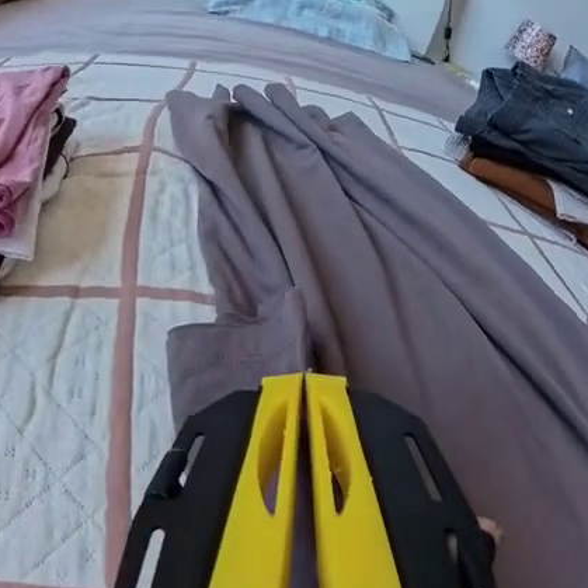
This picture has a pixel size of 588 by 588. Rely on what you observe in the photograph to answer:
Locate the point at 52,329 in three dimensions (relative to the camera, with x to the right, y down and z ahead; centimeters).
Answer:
(-15.8, 1.6, 23.1)

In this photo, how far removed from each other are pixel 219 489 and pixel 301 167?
41.4 cm

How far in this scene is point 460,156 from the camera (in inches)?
27.56

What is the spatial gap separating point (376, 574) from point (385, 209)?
1.336 feet

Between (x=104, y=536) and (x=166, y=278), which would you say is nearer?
(x=104, y=536)

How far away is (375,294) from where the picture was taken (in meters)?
0.329

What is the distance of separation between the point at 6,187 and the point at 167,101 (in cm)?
35.3

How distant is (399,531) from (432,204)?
44.1 centimetres

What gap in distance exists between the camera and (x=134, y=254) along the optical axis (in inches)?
11.71

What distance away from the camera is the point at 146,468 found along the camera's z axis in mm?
183

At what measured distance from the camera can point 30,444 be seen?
17.3 cm

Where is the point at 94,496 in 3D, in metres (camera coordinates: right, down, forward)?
(-0.101, 0.097, 0.164)

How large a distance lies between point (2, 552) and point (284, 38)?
1.404m

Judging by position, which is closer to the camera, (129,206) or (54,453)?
(54,453)

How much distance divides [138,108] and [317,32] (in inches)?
48.52

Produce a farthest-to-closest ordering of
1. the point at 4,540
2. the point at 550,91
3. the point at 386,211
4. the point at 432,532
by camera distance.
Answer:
the point at 550,91
the point at 386,211
the point at 4,540
the point at 432,532

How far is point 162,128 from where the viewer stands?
457mm

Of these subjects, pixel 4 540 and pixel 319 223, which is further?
pixel 319 223

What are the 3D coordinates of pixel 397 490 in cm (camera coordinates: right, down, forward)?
(2.3, 4.2, 7.6)

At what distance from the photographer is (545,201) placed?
0.638 metres

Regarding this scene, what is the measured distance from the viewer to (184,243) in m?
0.320

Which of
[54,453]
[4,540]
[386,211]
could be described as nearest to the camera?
[4,540]

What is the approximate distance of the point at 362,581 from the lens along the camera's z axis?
0.057 m
